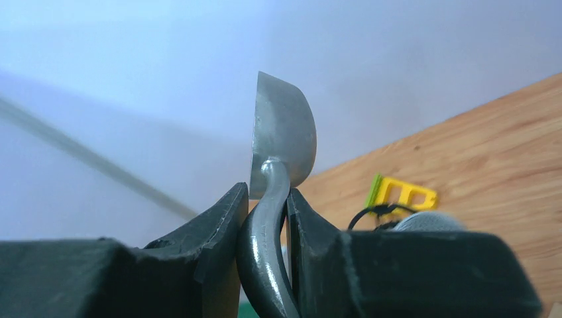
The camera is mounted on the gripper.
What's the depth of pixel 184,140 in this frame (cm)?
80 centimeters from the camera.
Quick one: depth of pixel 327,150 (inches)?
Roughly 30 inches.
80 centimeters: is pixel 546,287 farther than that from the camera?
No
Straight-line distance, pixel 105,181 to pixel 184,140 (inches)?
Roughly 13 inches in a straight line.
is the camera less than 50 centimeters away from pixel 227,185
No
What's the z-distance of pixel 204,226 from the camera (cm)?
9 centimeters.
